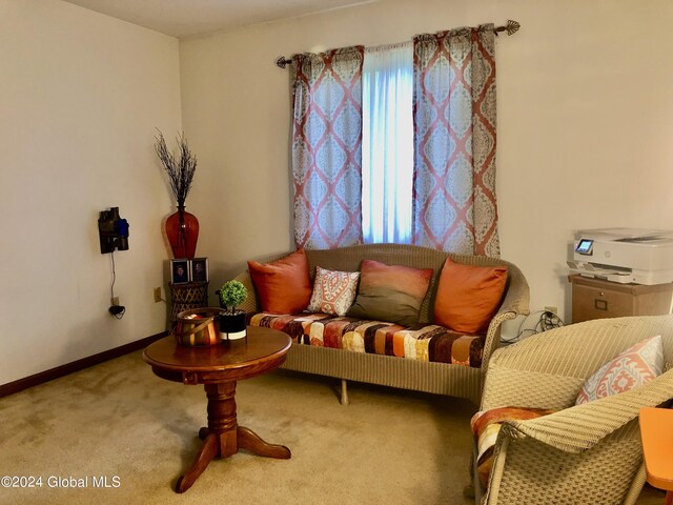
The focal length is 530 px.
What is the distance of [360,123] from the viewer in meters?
3.83

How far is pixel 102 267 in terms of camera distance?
13.2 feet

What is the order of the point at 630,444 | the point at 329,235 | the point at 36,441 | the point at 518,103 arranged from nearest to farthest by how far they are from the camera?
1. the point at 630,444
2. the point at 36,441
3. the point at 518,103
4. the point at 329,235

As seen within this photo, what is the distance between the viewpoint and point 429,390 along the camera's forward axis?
2.91 metres

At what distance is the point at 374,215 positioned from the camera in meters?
3.89

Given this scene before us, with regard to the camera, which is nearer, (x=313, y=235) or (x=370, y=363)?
(x=370, y=363)

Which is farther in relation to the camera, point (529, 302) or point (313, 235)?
point (313, 235)

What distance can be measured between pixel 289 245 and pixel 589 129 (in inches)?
90.1

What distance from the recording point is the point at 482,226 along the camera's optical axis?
137 inches

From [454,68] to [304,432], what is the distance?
2457 millimetres

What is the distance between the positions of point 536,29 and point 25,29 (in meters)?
3.25

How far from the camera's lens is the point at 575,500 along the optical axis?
1.50 meters

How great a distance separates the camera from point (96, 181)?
396cm

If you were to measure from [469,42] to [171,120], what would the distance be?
101 inches

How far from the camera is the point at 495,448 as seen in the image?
147 cm

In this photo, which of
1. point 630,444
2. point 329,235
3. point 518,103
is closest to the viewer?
point 630,444

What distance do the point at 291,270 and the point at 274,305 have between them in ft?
0.93

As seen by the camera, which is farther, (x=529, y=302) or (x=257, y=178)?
(x=257, y=178)

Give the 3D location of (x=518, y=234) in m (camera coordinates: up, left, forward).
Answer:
(0.12, -1.19, 3.48)

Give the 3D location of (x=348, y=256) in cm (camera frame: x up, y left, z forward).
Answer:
(-3, -9, 382)

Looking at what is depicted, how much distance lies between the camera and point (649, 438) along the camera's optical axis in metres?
1.12

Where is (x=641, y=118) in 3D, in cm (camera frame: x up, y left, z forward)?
(77, -176, 307)

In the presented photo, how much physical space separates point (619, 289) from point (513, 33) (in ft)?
5.60
